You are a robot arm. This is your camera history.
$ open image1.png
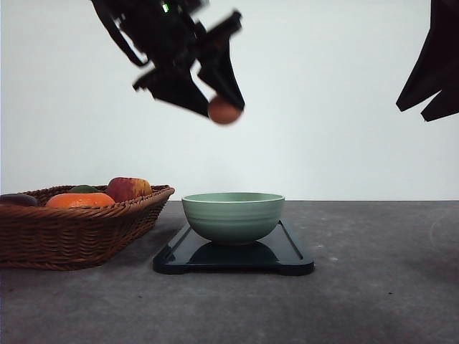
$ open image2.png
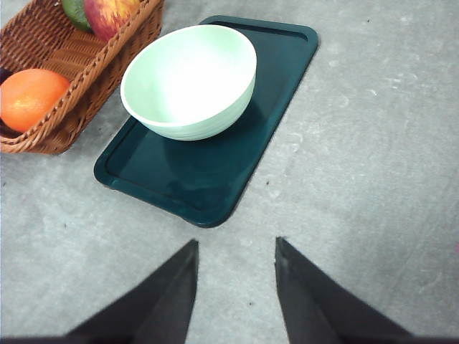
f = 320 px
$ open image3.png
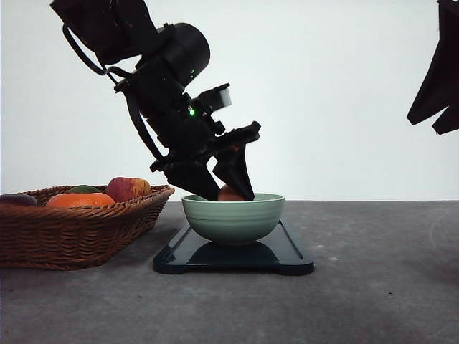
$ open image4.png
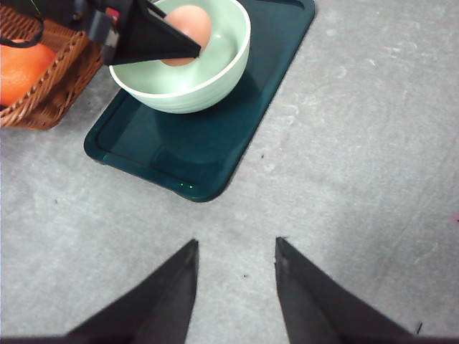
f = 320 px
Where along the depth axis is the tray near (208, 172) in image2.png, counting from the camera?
31.8 cm
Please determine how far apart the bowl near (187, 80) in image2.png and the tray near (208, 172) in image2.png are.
11.6 cm
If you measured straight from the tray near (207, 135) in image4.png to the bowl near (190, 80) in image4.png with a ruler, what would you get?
7.1 cm
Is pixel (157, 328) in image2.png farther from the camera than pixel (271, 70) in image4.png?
no
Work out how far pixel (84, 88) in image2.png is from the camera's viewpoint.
34.0 cm
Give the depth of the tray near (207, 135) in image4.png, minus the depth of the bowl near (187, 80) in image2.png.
-4.9 cm
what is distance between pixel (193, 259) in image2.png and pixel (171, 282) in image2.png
1.9 cm
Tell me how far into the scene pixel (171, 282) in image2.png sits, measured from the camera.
9.0 cm
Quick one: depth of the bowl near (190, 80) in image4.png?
34.2 cm
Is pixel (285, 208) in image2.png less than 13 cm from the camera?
no
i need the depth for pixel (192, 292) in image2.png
10.9 cm
